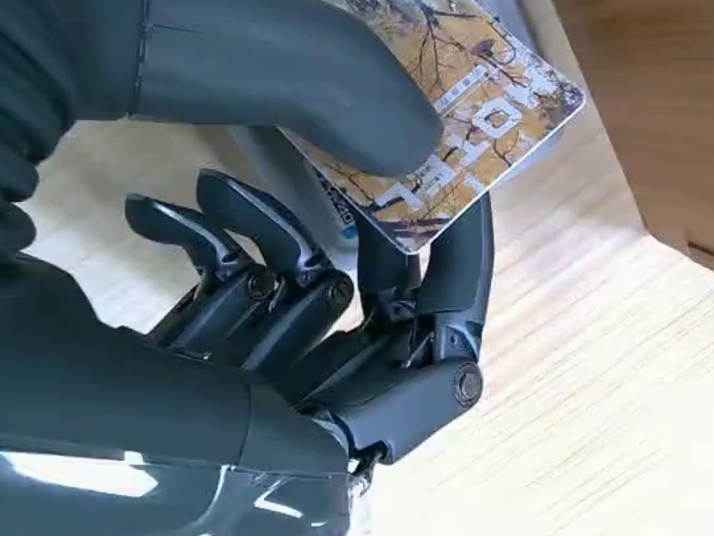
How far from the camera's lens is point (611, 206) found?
0.205 m

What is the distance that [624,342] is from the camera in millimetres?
230

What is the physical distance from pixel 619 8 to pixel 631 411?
0.580 feet

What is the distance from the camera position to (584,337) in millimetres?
225

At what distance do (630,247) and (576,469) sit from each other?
0.107m

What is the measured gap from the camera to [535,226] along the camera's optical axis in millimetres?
203

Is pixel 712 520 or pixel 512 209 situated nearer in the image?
pixel 512 209

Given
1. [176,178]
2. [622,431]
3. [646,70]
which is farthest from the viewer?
[622,431]

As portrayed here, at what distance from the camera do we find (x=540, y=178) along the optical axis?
19.6cm

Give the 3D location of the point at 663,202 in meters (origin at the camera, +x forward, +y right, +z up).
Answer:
(0.180, 0.103, 0.022)

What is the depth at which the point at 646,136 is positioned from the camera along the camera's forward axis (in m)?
0.167

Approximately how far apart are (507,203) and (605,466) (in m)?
0.143

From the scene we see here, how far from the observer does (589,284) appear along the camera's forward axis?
21.6cm

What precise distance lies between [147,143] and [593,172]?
150 millimetres

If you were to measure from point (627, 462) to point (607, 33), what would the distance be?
0.198 meters

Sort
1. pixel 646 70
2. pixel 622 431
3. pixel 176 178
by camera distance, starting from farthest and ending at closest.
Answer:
pixel 622 431 → pixel 176 178 → pixel 646 70

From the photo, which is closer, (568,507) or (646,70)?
(646,70)

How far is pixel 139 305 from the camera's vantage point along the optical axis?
202mm

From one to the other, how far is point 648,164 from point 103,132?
0.171 m

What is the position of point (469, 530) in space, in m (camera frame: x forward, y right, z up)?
(0.251, 0.050, -0.117)

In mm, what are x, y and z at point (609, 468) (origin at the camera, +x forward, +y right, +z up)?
(256, 118, -94)

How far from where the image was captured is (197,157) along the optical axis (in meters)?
0.188

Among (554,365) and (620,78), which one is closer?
(620,78)
